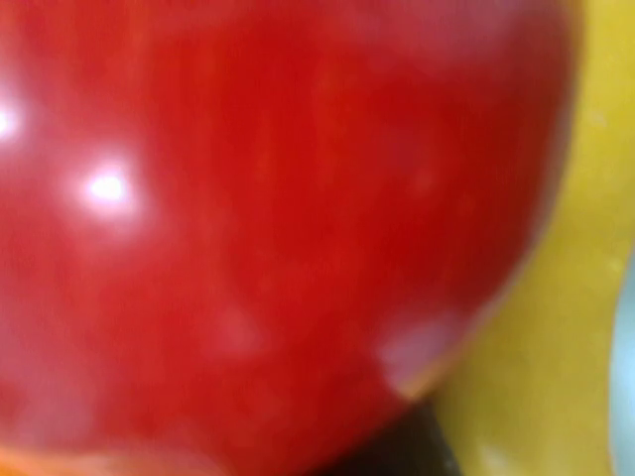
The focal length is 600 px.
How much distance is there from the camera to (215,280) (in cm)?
4.9

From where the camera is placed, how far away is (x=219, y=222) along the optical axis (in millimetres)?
47

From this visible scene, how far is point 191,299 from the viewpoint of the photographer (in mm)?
49

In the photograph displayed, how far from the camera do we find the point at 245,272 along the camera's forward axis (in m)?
0.049

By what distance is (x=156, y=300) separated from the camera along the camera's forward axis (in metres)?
0.049

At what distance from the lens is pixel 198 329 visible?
0.051m
